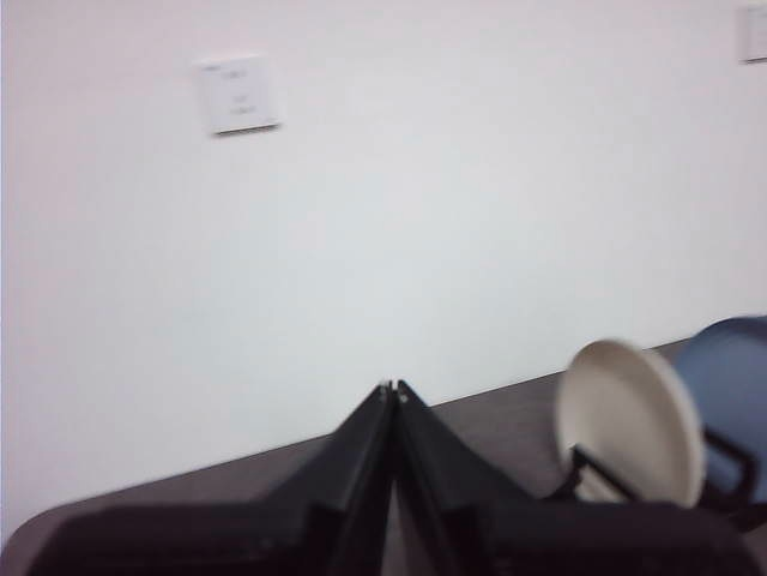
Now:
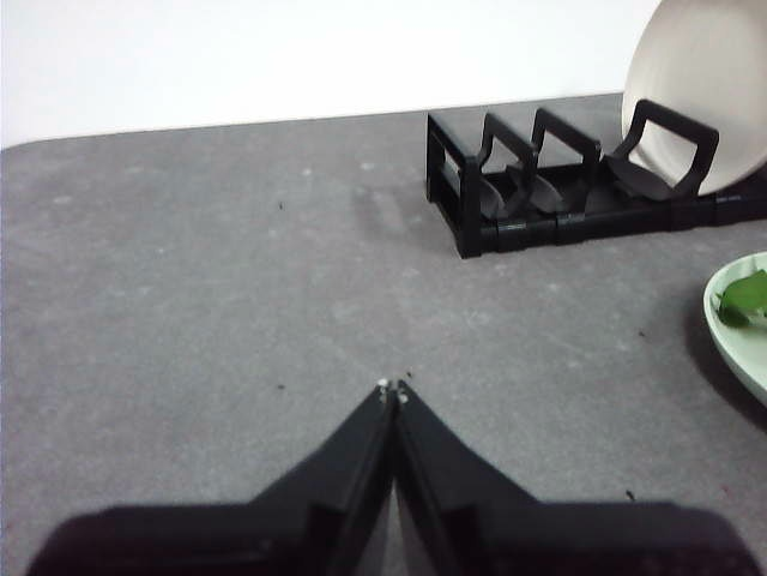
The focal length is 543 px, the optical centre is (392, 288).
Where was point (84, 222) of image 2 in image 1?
out of view
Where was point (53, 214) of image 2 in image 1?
out of view
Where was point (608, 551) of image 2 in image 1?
on the gripper
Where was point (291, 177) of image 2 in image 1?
hidden
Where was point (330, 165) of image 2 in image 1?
hidden
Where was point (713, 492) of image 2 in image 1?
out of view
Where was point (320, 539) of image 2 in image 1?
on the gripper
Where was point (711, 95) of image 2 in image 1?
[625, 444]
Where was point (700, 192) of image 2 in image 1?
hidden
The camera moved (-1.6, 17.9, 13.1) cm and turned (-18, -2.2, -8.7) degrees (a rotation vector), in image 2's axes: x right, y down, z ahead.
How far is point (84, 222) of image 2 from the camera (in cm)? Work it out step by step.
Match in image 1: out of view, so can't triangulate
Depth by eye: about 48.6 cm
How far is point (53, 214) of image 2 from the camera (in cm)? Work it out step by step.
Match in image 1: out of view, so can't triangulate
Depth by eye: about 50.2 cm
